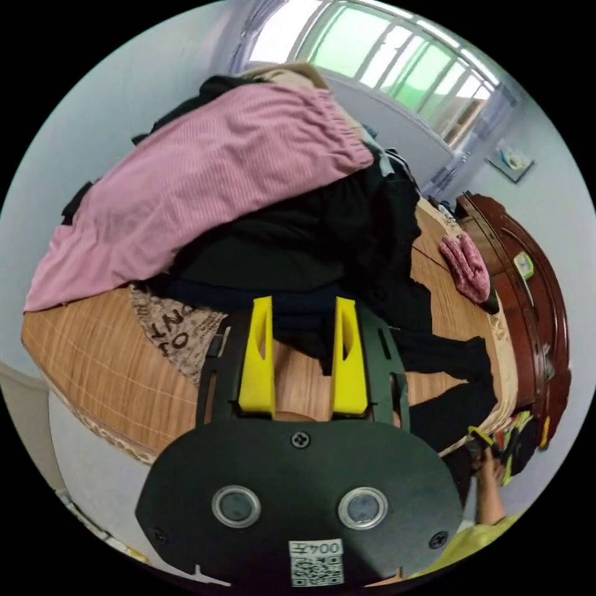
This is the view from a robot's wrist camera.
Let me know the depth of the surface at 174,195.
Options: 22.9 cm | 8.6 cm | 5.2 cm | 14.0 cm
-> 22.9 cm
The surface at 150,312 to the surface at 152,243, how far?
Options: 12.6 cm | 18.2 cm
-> 18.2 cm
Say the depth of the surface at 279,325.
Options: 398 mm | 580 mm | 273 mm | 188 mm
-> 398 mm
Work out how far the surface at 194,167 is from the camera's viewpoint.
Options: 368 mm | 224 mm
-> 224 mm
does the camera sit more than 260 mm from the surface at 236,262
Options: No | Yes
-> Yes
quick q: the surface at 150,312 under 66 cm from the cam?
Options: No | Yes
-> Yes
